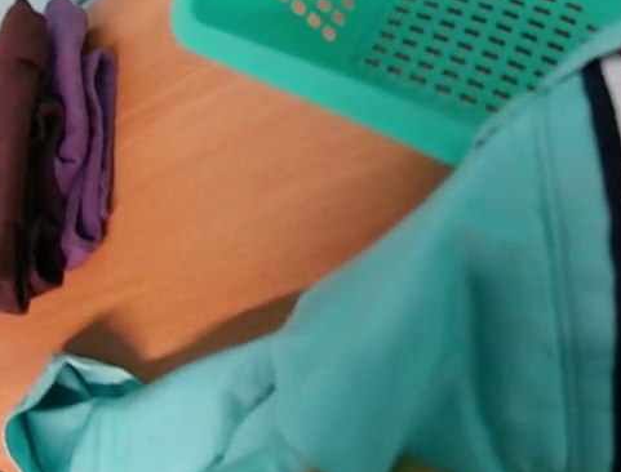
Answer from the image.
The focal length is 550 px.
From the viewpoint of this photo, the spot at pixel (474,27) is 26 cm away.
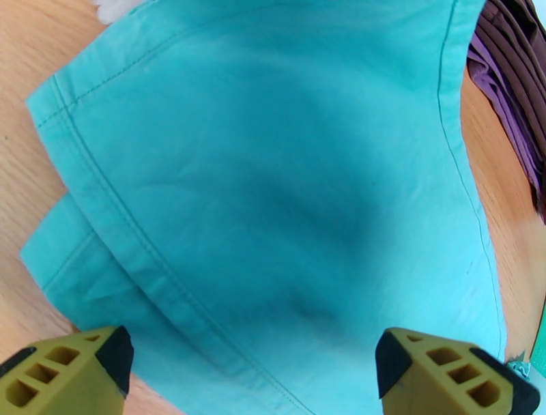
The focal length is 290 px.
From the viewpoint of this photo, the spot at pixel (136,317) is 9 cm away.
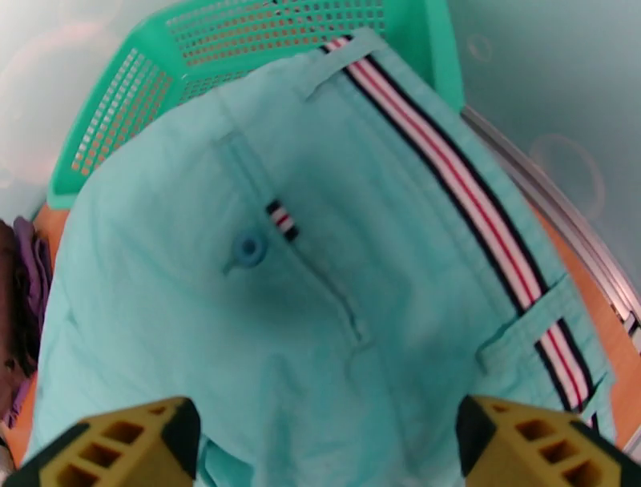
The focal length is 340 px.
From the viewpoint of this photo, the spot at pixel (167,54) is 32 cm away.
